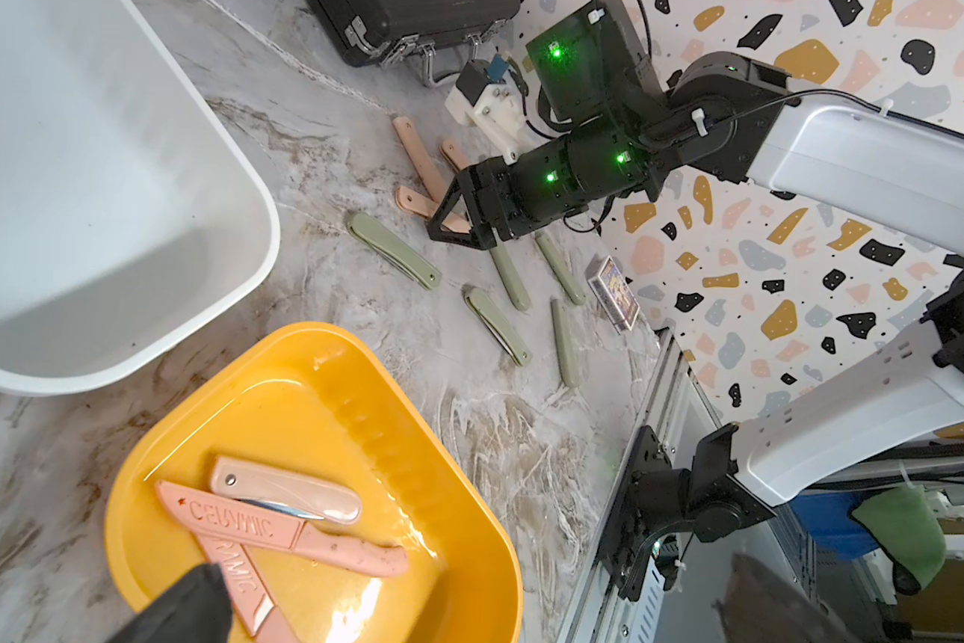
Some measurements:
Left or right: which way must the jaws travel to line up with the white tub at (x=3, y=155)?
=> left
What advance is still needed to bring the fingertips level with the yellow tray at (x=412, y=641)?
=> about 0.142 meters
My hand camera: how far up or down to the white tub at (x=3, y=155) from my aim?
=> up 0.033 meters
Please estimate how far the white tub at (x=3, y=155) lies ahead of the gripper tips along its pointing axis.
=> about 0.205 meters
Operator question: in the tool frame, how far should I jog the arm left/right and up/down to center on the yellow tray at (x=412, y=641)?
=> left 0.043 meters, down 0.253 meters
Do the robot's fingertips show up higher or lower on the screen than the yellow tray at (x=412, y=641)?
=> higher
